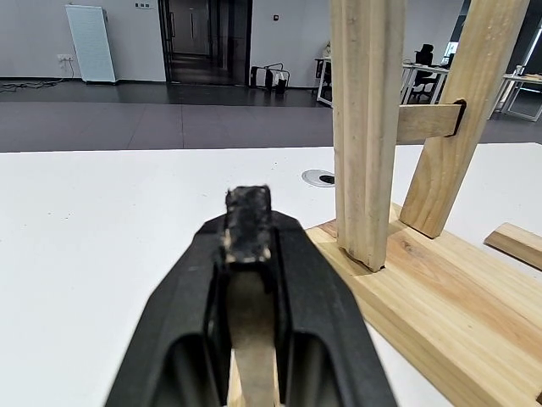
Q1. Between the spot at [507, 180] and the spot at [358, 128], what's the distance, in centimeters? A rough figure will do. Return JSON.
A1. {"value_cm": 47}

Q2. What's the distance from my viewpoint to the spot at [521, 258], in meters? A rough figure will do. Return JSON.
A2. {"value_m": 0.26}

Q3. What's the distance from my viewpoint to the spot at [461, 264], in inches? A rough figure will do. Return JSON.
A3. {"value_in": 8}

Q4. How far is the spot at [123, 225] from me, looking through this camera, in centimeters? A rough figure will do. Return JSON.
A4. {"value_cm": 25}

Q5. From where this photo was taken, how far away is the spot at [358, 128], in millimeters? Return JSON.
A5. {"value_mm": 162}

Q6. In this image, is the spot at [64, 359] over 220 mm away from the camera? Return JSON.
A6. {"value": false}

